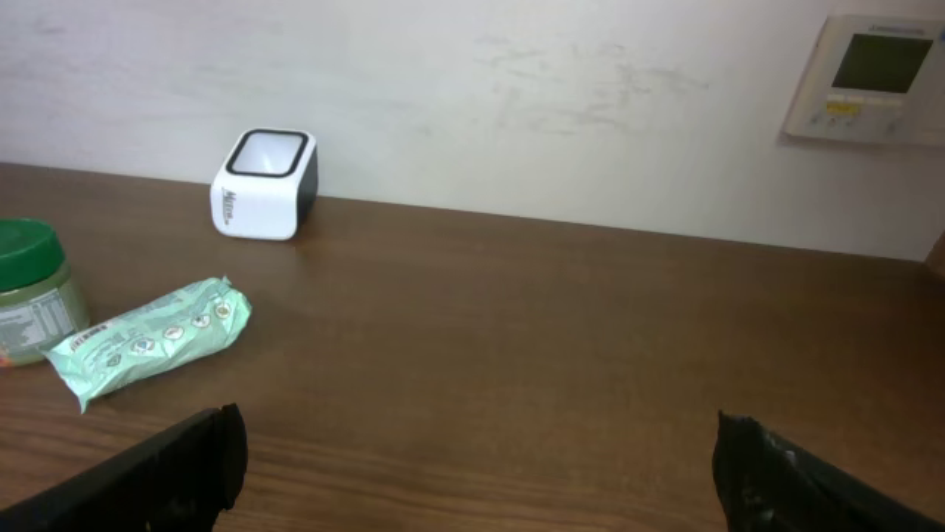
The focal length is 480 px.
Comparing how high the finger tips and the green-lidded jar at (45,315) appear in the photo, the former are lower.
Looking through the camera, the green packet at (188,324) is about 33 cm away.
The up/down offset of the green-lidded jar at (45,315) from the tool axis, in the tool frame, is 9 cm down.
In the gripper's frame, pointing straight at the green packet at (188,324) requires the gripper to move down.
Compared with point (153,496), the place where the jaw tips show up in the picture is higher.
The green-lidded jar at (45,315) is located 36 cm from the end effector's fingertips.
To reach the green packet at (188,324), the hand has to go left.
